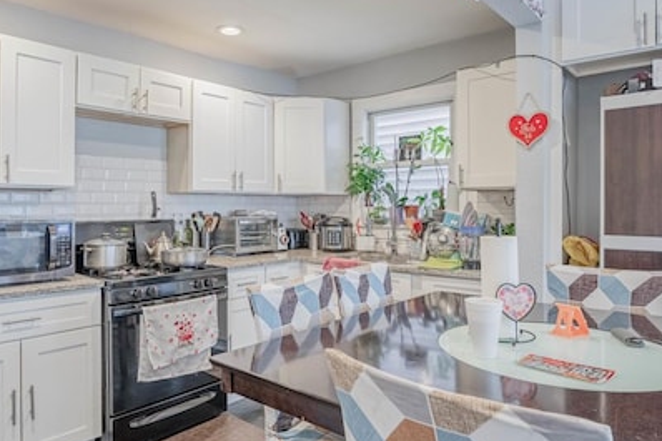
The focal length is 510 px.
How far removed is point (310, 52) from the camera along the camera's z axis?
12.6 feet

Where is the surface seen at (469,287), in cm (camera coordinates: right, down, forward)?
(78, 38, 310)

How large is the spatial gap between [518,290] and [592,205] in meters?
1.90

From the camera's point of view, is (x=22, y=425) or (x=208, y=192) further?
(x=208, y=192)

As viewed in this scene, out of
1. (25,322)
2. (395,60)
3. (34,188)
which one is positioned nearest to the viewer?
(25,322)

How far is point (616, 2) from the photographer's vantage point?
106 inches

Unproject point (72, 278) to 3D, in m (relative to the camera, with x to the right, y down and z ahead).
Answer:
(-1.35, 0.30, 2.50)

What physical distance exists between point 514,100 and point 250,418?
2.47 m

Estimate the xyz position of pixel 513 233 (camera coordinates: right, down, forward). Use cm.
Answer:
(113, 8, 341)

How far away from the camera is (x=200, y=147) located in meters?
3.41

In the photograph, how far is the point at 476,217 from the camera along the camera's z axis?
3505 mm

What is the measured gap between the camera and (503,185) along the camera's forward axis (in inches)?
130

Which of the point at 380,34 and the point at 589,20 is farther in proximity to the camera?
the point at 380,34

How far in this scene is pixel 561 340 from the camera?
5.34 feet

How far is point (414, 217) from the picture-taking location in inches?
150

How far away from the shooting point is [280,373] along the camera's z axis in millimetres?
1250

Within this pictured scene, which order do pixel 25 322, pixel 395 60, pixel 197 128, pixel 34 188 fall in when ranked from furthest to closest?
pixel 395 60
pixel 197 128
pixel 34 188
pixel 25 322

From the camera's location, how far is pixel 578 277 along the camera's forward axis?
2.34 meters

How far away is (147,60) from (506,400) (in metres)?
3.12

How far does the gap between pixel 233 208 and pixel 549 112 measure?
7.57ft

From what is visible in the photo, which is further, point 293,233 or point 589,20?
point 293,233

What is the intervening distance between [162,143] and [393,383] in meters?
3.11

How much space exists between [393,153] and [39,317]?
2.83 meters
